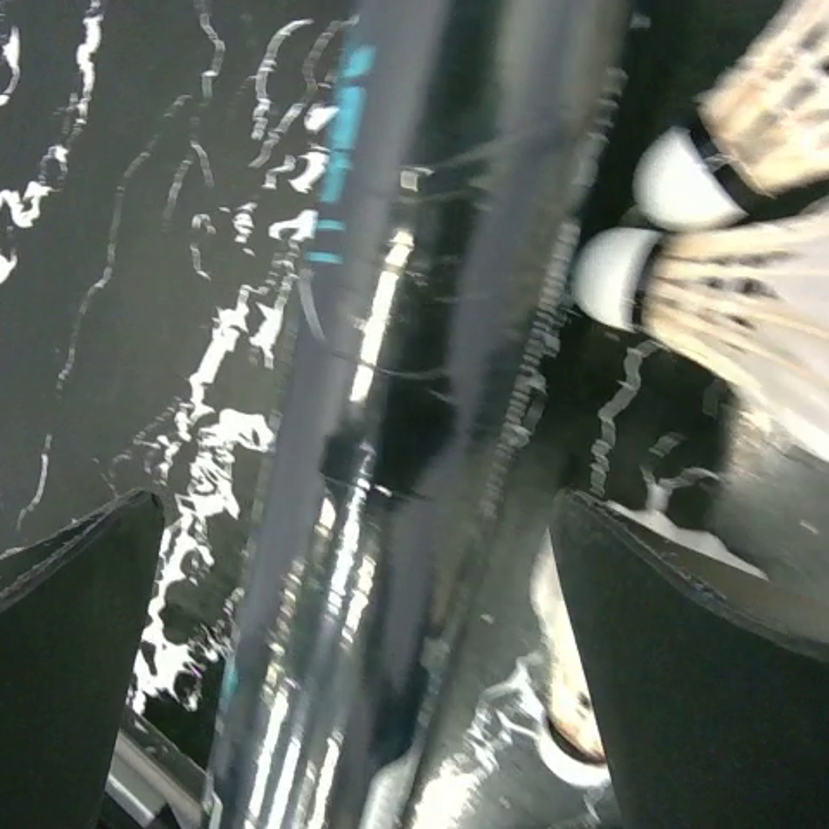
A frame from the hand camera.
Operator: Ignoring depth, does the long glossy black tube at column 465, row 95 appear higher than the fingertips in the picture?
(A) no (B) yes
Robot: B
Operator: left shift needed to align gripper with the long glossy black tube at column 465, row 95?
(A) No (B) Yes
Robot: A
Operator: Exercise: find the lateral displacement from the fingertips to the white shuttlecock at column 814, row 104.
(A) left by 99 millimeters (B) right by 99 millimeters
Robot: B
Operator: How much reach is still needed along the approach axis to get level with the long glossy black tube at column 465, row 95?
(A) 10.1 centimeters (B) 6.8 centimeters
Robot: B
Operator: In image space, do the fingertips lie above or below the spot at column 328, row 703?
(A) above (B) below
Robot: A
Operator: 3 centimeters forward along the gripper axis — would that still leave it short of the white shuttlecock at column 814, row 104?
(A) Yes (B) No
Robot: A
